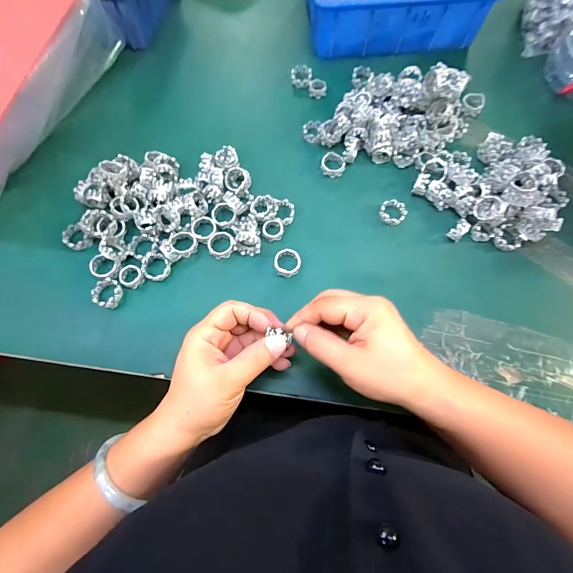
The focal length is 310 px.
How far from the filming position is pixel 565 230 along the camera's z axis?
13.39 inches

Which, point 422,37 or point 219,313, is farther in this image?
point 422,37

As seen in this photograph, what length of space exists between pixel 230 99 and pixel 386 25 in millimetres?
223

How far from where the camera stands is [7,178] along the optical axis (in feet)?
1.17

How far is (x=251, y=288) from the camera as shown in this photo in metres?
0.33

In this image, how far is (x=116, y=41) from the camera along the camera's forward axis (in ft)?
1.33

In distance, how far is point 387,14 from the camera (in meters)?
0.39

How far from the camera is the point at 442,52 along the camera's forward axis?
435mm

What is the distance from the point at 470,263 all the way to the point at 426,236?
0.05m

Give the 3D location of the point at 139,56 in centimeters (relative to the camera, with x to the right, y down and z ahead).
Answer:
(-20.8, -32.5, 44.2)

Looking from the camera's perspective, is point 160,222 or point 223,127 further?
point 223,127

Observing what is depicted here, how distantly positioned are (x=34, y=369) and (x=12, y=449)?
21.3 centimetres

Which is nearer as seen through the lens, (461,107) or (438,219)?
(438,219)

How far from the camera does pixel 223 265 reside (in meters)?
0.34

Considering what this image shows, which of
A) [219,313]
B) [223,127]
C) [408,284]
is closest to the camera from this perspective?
[219,313]

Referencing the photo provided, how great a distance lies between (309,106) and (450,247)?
256 millimetres

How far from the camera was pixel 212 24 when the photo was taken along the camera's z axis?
0.47 metres

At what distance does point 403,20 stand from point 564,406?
47.7 cm

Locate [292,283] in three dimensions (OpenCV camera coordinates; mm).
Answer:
(6, -3, 328)

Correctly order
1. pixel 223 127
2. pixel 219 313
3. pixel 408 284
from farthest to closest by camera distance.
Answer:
pixel 223 127 → pixel 408 284 → pixel 219 313

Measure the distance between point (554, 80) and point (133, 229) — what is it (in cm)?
56.4

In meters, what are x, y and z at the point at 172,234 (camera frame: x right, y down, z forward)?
(-0.121, -0.056, 0.332)

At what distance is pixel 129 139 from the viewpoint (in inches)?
15.37
